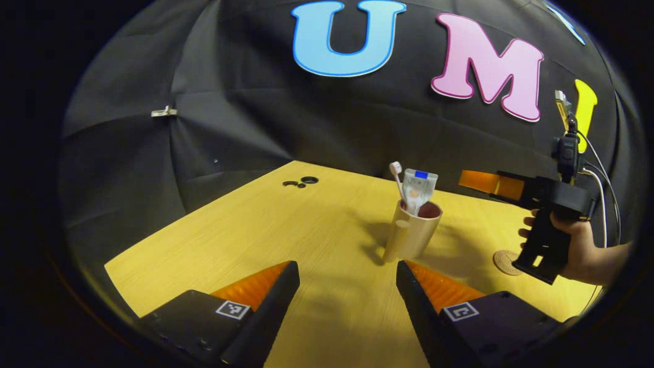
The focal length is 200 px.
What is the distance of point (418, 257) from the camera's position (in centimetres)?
29.6

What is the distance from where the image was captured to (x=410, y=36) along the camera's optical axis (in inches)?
13.20

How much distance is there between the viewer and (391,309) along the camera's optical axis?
0.202 m

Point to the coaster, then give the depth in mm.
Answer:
(504, 261), 241 mm

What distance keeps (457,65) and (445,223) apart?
18.04 inches

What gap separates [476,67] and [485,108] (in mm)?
131

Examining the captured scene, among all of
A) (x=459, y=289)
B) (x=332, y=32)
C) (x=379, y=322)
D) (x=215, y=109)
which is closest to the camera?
(x=459, y=289)

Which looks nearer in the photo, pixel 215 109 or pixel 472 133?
pixel 472 133

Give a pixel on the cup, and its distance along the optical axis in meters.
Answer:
(412,236), 0.275 meters

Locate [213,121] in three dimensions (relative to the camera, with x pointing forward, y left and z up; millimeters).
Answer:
(592, 416, 245)

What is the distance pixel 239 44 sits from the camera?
0.473 meters

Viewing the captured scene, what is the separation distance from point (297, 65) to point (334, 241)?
54.7cm

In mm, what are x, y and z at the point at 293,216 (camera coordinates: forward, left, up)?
(404, 71, -77)

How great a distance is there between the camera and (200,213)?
14.77 inches

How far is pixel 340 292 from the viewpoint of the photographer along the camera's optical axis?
9.27 inches

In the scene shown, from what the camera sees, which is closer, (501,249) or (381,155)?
(501,249)

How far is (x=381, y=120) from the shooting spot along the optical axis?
20.00 inches

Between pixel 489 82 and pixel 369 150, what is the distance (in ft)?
1.421

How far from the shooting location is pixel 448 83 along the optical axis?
370 millimetres
